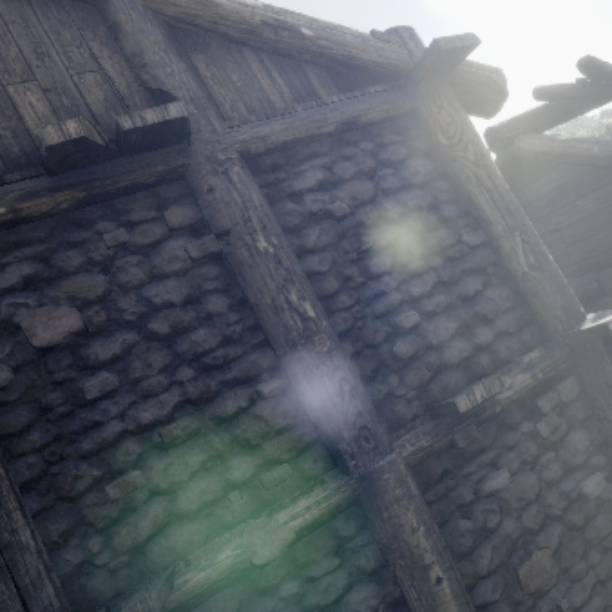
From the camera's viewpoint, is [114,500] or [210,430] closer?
[114,500]

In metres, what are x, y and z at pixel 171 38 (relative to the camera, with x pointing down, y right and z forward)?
(-2.23, -1.10, 4.97)

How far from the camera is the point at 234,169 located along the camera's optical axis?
472 centimetres

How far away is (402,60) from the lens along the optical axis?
555cm

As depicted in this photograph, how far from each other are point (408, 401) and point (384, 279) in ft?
3.47

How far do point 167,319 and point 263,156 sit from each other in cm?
163

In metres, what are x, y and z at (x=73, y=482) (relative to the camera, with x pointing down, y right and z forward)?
(1.15, -1.50, 3.98)

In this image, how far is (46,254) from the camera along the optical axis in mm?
4315

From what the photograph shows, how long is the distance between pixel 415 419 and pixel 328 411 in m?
0.80

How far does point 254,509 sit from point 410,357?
5.70 ft

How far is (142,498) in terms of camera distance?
13.3 feet

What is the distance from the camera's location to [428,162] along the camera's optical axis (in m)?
5.51

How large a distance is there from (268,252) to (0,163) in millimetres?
1980

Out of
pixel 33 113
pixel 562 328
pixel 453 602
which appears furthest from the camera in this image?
pixel 562 328

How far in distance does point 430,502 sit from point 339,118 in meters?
3.39

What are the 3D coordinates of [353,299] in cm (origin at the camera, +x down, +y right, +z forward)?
(-5, 42, 485)

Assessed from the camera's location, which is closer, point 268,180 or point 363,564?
point 363,564

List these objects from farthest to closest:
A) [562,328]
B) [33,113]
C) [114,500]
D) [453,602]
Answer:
[562,328] > [33,113] > [453,602] > [114,500]

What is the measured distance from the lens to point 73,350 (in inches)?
166

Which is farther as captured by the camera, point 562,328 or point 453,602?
point 562,328

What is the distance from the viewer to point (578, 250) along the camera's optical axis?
351 inches

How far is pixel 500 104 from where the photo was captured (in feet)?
19.5

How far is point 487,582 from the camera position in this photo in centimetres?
451
